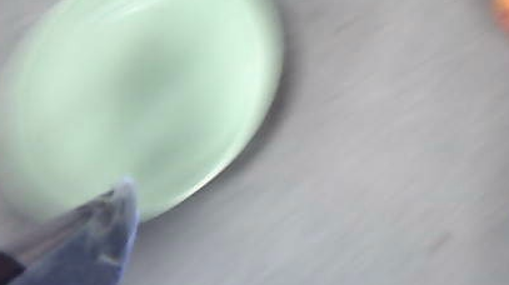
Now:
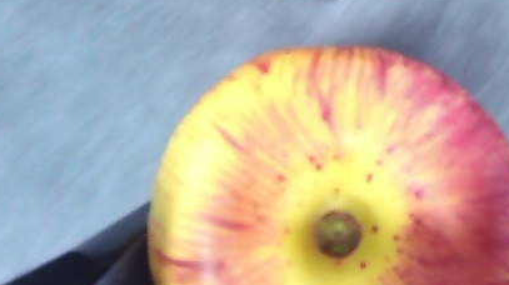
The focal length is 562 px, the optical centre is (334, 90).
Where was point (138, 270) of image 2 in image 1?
on the gripper
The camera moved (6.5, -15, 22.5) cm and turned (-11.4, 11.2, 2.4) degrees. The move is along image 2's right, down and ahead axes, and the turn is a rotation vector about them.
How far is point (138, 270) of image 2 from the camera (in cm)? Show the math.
In image 1: it moves with the camera, so can't triangulate
Depth by eye ≈ 10.2 cm
